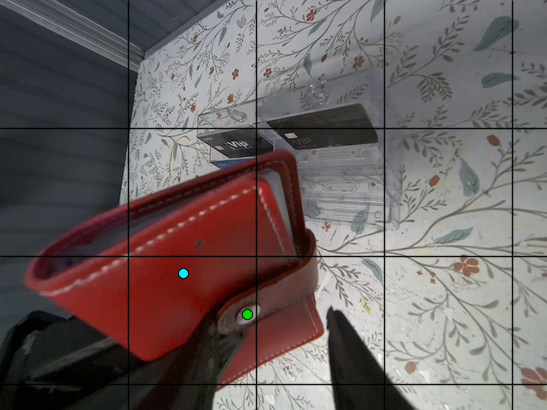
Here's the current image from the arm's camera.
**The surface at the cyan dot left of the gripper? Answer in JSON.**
{"value": true}

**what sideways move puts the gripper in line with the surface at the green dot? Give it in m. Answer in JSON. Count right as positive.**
{"right_m": -0.01}

